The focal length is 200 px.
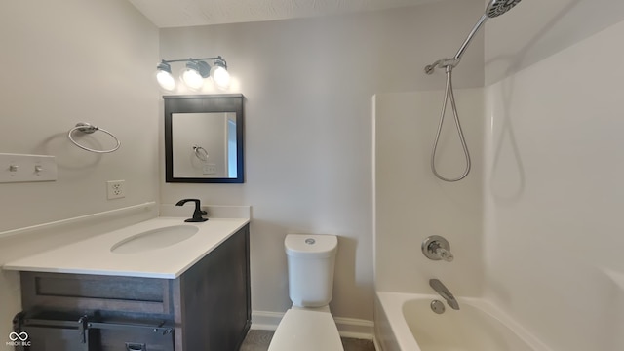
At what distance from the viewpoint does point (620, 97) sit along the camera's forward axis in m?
0.71

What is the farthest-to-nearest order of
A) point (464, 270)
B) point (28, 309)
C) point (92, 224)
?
point (464, 270)
point (92, 224)
point (28, 309)

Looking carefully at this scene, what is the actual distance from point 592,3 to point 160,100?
7.81 ft

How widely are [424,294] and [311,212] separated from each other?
2.99ft

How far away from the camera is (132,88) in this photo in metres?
1.35

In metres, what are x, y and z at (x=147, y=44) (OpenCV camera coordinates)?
(-1.18, -0.94, 1.47)

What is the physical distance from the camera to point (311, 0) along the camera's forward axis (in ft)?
4.31

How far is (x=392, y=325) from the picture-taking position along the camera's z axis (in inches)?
41.8

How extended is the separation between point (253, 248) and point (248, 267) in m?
0.14

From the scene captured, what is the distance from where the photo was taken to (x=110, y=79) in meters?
1.21

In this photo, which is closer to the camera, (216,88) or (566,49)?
(566,49)

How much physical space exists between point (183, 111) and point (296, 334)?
1.63 metres

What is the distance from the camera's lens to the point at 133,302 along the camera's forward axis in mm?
785

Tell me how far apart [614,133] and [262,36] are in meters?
1.84

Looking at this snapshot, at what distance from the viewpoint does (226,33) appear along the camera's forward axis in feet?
4.97

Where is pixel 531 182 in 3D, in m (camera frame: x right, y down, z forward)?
(1.09, 0.04, 1.02)

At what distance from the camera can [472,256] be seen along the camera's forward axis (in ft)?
4.34

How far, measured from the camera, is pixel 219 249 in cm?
112

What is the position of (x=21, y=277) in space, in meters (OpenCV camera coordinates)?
(-1.16, 0.41, 0.82)

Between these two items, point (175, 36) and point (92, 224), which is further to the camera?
point (175, 36)

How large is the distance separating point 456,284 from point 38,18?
2.60 meters

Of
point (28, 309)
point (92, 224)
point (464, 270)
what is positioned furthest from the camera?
point (464, 270)
